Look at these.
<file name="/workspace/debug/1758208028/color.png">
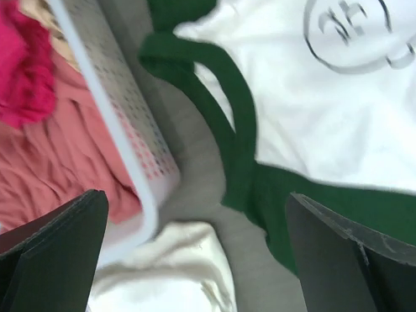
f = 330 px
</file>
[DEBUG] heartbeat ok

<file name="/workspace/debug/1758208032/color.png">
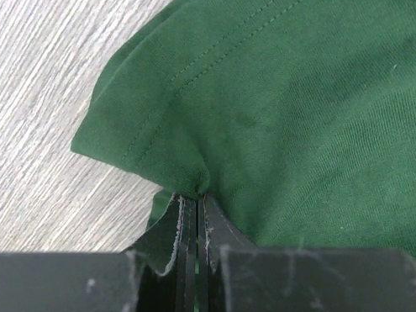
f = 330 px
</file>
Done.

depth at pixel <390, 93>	126 mm
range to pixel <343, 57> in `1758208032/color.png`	130 mm
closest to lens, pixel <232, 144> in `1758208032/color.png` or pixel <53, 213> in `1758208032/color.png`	pixel <232, 144> in `1758208032/color.png`
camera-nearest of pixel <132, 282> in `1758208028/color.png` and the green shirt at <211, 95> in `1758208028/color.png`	the green shirt at <211, 95> in `1758208028/color.png`
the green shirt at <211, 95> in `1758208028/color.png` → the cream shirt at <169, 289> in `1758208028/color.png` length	217 mm
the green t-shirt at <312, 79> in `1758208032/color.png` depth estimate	135 mm
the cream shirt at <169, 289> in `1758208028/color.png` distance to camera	367 mm
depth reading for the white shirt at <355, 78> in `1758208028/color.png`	269 mm
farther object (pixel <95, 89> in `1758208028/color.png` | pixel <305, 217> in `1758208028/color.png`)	pixel <95, 89> in `1758208028/color.png`
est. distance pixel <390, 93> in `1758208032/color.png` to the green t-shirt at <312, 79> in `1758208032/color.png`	30 mm
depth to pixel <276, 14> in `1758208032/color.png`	134 mm
